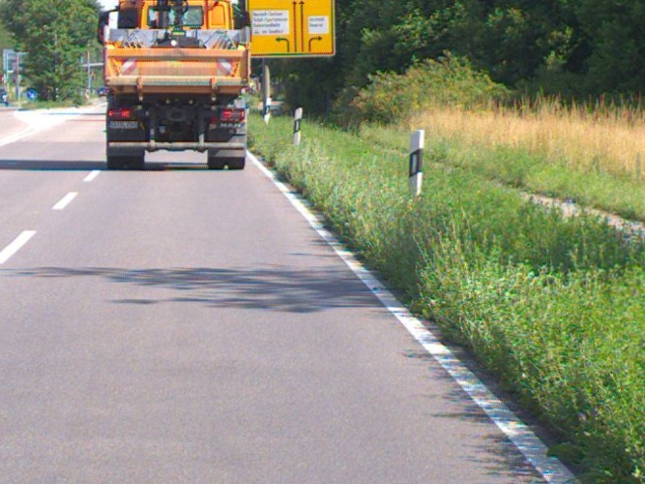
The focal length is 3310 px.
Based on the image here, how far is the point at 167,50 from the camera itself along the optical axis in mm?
56691

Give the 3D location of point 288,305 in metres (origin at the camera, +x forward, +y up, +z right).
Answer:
(22.80, -0.43, -0.23)

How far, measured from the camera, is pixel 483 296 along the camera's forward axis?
816 inches

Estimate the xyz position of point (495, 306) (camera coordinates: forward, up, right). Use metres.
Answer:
(18.32, -0.35, 0.95)

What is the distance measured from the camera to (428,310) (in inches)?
876

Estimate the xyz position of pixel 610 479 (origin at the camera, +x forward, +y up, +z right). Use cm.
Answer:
(1274, -90, 110)

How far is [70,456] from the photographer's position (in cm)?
1354

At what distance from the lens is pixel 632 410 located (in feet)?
40.8

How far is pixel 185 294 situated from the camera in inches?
943

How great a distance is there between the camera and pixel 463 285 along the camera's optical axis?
70.9 feet

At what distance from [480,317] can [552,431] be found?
5312 mm

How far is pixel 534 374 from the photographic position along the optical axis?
1642 centimetres

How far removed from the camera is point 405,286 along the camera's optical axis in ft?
81.9

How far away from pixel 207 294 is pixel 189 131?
3373 centimetres
